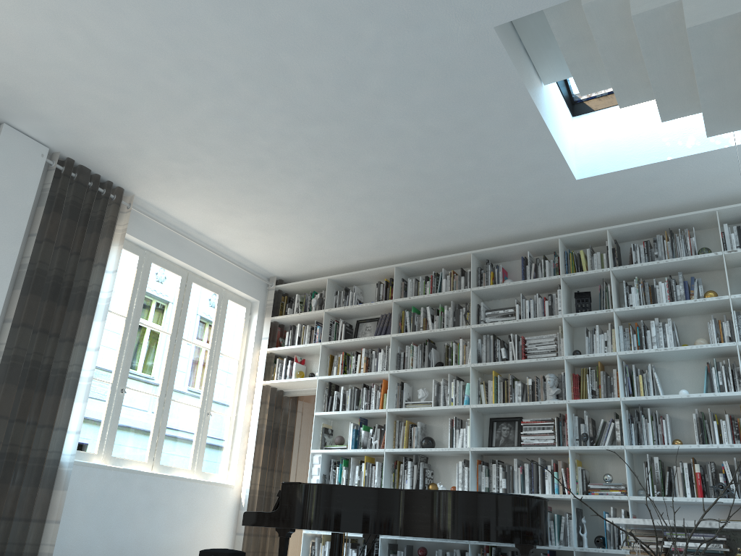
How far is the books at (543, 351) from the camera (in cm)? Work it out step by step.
Edge pixels: (525, 352), (557, 350)
Physical span ≈ 28.3 cm
Apparent span = √((557 - 525)² + (352 - 350)²) = 32 px
Focal length ≈ 640 px
Distance from the camera = focal length × physical span / apparent span = 640 × 28.3 / 32 = 566.0 cm
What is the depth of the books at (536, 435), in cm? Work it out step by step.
Edge pixels: (521, 435), (555, 435)
Physical span ≈ 28.2 cm
Apparent span = 555 - 521 = 34 px
Distance from the camera = focal length × physical span / apparent span = 640 × 28.2 / 34 = 530.8 cm
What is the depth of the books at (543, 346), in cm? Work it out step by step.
Edge pixels: (526, 346), (556, 346)
Physical span ≈ 26.3 cm
Apparent span = 556 - 526 = 30 px
Distance from the camera = focal length × physical span / apparent span = 640 × 26.3 / 30 = 561.1 cm
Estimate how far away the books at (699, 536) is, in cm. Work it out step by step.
Edge pixels: (663, 537), (727, 537)
Physical span ≈ 28.6 cm
Apparent span = 727 - 663 = 64 px
Distance from the camera = focal length × physical span / apparent span = 640 × 28.6 / 64 = 286.0 cm
